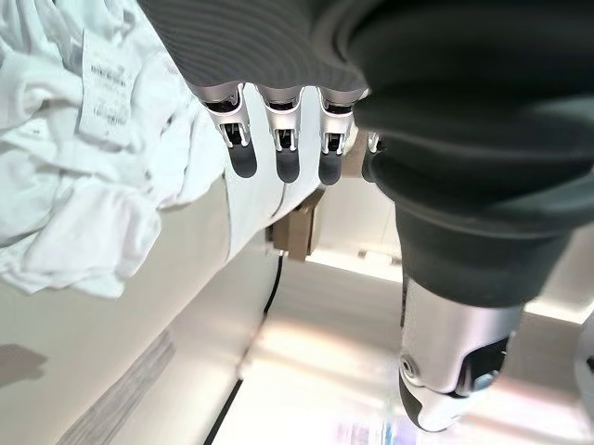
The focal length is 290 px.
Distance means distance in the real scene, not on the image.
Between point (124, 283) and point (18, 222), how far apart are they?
0.17m

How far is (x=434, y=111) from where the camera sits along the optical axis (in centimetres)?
4.6

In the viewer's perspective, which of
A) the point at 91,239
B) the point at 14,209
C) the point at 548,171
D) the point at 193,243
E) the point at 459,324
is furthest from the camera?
the point at 193,243

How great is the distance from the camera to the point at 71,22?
262 millimetres

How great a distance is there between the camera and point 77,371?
39.8 cm

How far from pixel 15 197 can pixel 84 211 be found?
0.05 meters

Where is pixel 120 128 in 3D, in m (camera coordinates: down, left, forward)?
(-0.119, 0.193, 0.298)

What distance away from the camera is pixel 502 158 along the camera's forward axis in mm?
44

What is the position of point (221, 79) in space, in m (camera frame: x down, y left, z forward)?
(-0.045, 0.023, 0.079)

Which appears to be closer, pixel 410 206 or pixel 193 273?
pixel 410 206

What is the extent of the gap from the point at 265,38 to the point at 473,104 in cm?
4.5

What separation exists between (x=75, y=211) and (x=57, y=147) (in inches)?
2.50

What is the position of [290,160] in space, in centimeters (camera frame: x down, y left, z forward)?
(-4.9, 1.0, 17.1)

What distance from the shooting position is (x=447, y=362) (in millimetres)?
70

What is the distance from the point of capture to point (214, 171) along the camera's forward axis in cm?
48.8

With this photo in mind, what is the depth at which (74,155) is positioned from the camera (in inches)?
10.88

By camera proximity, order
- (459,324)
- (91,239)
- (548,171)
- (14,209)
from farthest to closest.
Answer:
(91,239), (14,209), (459,324), (548,171)

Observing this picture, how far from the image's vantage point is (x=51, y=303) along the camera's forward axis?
1.099 feet

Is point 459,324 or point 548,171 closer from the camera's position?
point 548,171

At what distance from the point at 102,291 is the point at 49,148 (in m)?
0.20

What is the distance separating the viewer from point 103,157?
298 mm

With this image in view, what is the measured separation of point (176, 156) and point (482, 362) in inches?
16.85

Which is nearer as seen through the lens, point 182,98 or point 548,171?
point 548,171
